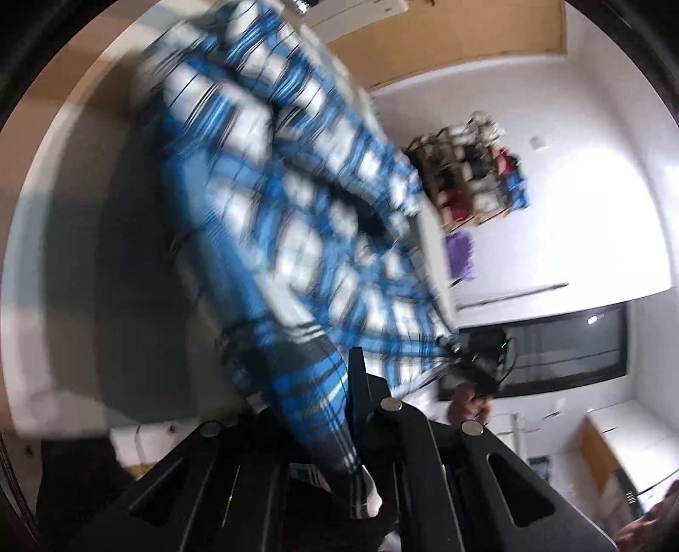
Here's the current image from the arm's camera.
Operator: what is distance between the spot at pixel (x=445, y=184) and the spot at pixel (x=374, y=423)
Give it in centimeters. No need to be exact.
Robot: About 159 cm apart.
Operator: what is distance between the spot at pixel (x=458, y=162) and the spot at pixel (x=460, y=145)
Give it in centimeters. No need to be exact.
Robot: About 11 cm apart.
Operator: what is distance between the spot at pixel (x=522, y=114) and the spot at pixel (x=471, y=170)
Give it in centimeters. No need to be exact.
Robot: About 77 cm apart.
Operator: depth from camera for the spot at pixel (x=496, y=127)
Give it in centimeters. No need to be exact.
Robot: Close to 115 cm.
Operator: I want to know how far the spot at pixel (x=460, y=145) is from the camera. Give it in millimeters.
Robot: Close to 1238 mm.
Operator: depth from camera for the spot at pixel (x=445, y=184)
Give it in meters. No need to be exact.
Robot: Around 1.38 m.
